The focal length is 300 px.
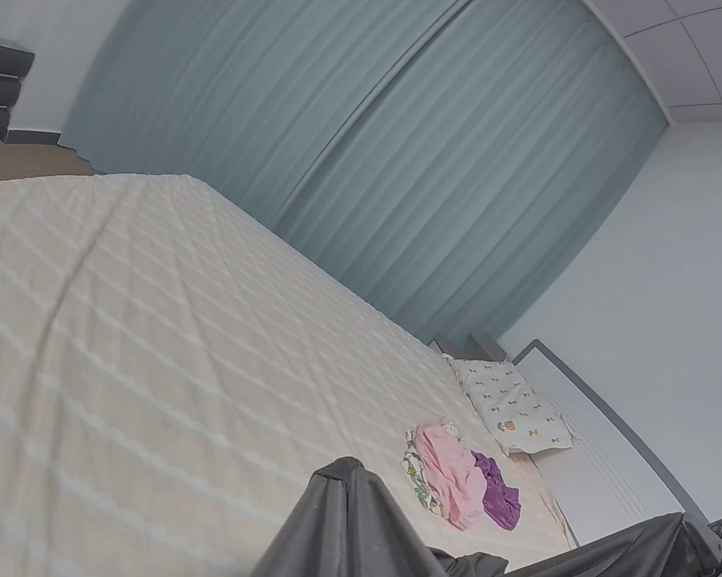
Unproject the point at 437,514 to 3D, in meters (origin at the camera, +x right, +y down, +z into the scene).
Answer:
(0.164, 0.461, 0.498)

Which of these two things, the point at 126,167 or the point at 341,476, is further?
the point at 126,167

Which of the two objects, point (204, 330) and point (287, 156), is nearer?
point (204, 330)

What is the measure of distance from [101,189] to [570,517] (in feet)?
6.303

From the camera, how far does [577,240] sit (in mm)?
1781

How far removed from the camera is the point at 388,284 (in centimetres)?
180.9

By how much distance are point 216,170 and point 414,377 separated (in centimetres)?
152.8

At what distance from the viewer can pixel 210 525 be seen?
0.778 feet

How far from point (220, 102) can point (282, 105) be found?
0.360m

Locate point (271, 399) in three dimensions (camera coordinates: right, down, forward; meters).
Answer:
(-0.157, 0.194, 0.484)

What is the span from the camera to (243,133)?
1.505 meters

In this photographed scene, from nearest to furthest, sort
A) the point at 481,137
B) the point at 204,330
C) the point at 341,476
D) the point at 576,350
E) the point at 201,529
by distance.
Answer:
the point at 341,476 → the point at 201,529 → the point at 204,330 → the point at 576,350 → the point at 481,137

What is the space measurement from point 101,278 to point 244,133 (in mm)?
1403

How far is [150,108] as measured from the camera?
140.2 cm

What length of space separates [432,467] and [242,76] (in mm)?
1964

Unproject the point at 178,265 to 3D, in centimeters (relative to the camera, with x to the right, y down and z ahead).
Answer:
(-41.6, -5.9, 60.9)

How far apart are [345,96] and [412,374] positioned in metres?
1.453

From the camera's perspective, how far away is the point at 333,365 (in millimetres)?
745

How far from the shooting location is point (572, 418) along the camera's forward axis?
1.123m

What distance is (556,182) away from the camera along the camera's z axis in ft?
5.429

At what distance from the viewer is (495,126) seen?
1547mm

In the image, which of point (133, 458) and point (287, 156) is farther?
point (287, 156)

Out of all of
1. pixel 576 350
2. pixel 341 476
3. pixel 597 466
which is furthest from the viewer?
pixel 576 350
